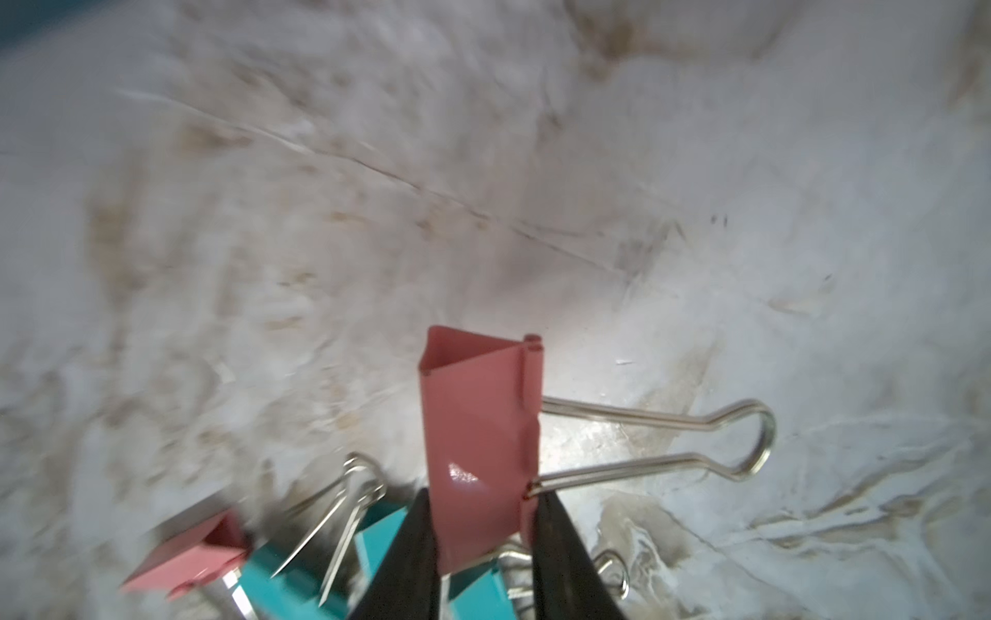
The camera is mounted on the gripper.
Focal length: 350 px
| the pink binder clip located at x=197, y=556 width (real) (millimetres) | 26 |
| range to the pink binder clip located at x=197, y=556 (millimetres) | 162 |
